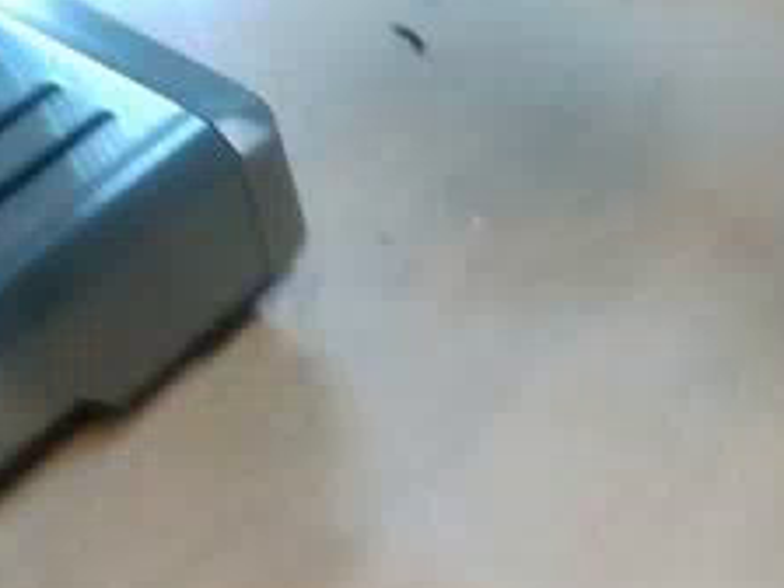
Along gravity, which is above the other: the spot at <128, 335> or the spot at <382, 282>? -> The spot at <128, 335>.
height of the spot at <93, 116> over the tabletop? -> 0.057 meters.
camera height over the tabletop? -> 0.381 meters.
